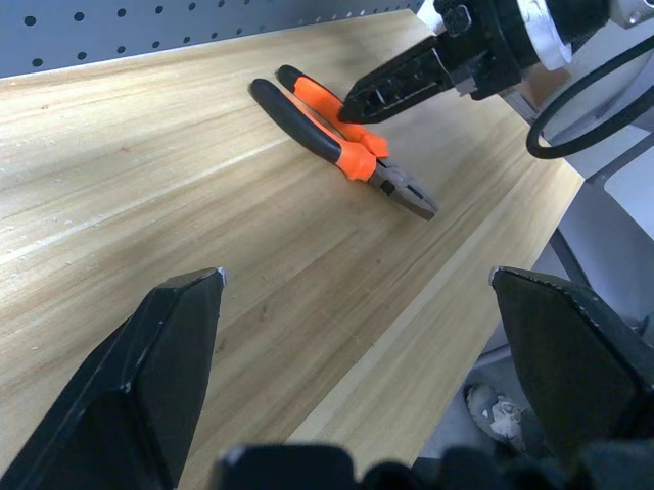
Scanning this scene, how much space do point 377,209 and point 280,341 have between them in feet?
0.406

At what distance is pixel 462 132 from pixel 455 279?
0.589ft

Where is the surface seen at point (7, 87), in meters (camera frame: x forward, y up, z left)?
(0.212, 0.085, 0.171)

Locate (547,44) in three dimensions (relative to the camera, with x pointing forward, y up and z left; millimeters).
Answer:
(201, 103, -111)

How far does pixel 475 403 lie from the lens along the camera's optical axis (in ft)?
3.206

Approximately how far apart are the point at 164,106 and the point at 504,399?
100.7cm

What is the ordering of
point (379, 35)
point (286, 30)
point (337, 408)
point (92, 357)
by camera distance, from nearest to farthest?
point (92, 357), point (337, 408), point (286, 30), point (379, 35)

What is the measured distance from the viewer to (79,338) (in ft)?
0.556

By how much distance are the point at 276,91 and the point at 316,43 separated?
11.4cm

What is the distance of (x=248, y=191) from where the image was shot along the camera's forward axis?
24.4 centimetres

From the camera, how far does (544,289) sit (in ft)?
0.273

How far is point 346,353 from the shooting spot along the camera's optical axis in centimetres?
22.1

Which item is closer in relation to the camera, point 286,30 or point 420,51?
point 420,51

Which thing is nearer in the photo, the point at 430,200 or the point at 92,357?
the point at 92,357

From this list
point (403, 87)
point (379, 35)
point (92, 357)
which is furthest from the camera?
point (379, 35)

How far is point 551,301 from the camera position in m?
0.080

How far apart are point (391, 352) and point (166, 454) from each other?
0.178 m

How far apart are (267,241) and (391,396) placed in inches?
4.36

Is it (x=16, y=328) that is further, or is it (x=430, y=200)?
(x=430, y=200)

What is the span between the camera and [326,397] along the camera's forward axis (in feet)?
0.668

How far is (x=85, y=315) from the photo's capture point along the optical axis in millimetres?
174

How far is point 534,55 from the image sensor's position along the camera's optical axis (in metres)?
0.208

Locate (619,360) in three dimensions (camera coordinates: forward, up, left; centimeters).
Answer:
(6.3, -1.8, -4.6)
